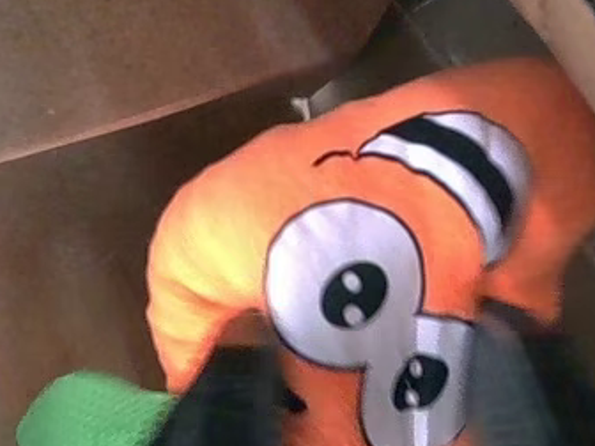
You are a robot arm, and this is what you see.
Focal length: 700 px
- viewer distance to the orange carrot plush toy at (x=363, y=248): 98 millimeters.
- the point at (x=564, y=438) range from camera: 73 millimeters.
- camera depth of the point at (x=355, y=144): 104 millimeters.
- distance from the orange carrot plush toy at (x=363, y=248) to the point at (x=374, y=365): 17 millimeters.
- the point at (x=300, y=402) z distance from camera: 99 millimeters.
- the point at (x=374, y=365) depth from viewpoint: 98 millimeters.
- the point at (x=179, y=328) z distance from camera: 113 millimeters.
